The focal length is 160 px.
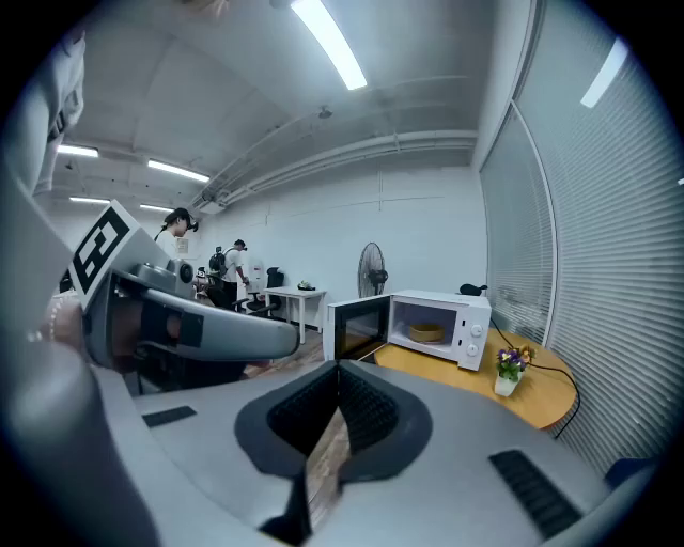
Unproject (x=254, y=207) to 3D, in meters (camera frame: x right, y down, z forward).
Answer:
(-2.054, -1.650, 3.348)

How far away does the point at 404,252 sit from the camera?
2.068 metres

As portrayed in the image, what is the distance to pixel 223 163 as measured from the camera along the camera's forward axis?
2389 mm

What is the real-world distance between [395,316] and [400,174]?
2.227m

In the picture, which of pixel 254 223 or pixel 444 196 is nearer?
pixel 444 196

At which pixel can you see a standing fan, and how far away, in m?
[371, 266], 1.840 m

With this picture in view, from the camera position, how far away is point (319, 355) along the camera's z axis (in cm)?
197.6

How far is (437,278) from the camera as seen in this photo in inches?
73.49

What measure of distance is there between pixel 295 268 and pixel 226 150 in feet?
8.518

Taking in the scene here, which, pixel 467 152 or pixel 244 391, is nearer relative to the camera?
pixel 244 391

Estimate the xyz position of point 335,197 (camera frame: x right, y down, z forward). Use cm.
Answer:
(-12.0, -134.1, 250.6)

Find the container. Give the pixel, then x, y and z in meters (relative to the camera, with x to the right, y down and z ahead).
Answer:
(428, 332), at (0.374, 0.240, 0.635)

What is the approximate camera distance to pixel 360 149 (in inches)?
71.40

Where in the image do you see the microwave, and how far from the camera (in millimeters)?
(464, 325), 507 millimeters

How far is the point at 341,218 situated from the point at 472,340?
2365mm

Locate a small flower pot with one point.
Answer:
(510, 373)

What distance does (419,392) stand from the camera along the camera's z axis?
6.3 centimetres

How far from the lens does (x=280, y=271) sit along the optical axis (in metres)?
2.991

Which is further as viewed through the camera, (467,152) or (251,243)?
(251,243)

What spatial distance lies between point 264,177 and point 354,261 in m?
2.220

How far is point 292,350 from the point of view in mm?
102
